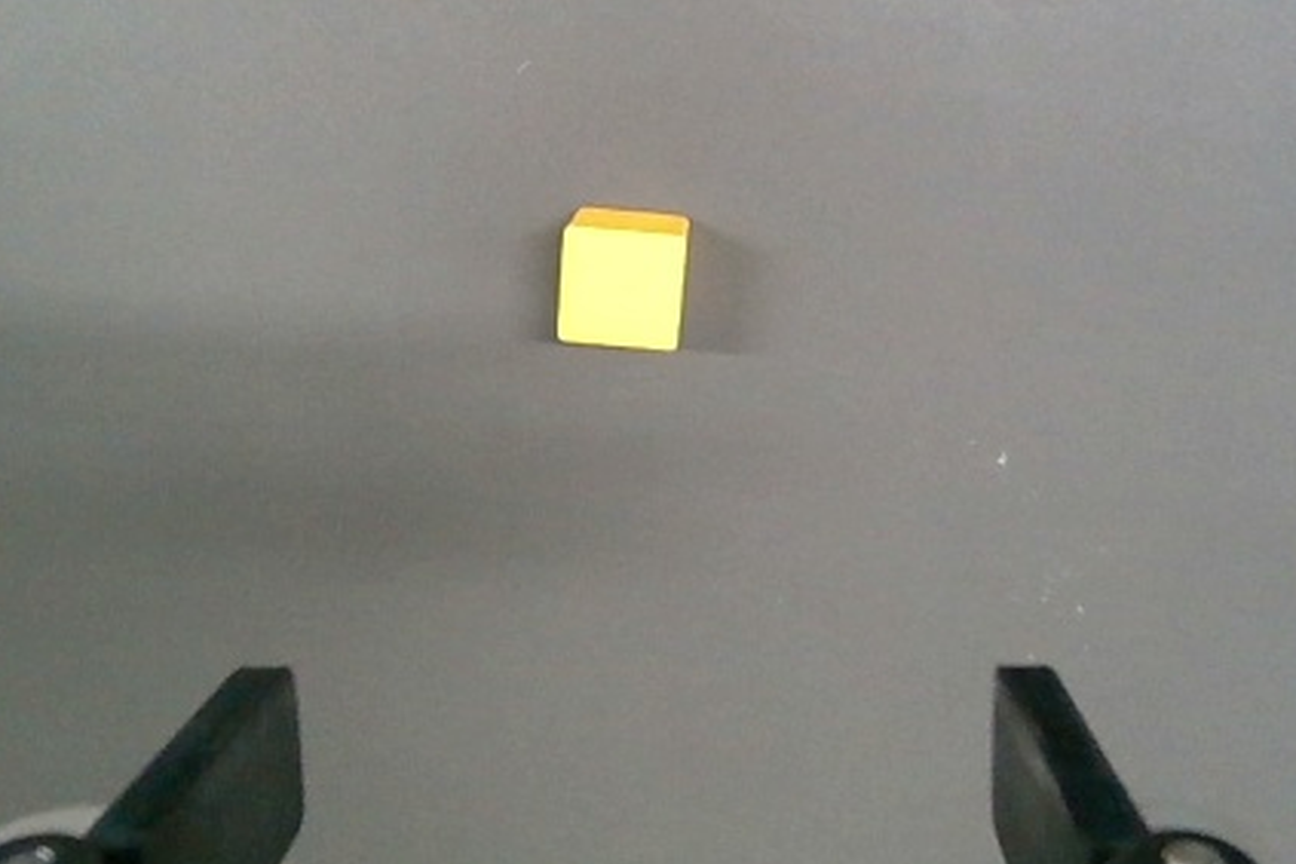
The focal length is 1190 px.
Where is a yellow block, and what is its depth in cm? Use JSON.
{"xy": [620, 298], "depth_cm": 49.8}
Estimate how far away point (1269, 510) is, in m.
0.570
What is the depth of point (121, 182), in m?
0.538
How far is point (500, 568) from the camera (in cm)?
57.8
